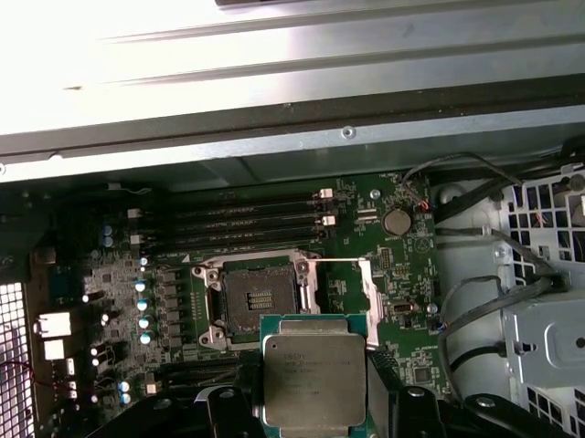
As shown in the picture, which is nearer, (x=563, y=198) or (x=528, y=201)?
(x=563, y=198)

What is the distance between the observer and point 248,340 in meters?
0.285

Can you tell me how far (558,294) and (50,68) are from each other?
415 mm

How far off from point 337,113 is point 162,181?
161mm

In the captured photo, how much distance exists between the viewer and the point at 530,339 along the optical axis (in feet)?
0.663

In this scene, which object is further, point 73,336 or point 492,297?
point 492,297

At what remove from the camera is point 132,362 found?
0.289 meters

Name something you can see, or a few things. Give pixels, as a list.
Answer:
- cpu cover (369, 309)

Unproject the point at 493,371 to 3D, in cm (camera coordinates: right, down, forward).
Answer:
(16.3, 12.0, 29.1)

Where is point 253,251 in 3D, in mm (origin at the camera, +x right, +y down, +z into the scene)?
(-31, 22, 288)

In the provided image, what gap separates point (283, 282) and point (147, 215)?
11.9 centimetres

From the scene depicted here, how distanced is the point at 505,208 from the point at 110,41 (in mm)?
360

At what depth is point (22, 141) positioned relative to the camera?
0.466ft

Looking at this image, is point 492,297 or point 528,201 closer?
point 528,201

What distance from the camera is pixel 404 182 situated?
0.280 m

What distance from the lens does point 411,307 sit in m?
0.272

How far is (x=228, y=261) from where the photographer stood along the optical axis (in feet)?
0.943

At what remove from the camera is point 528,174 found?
0.864 feet
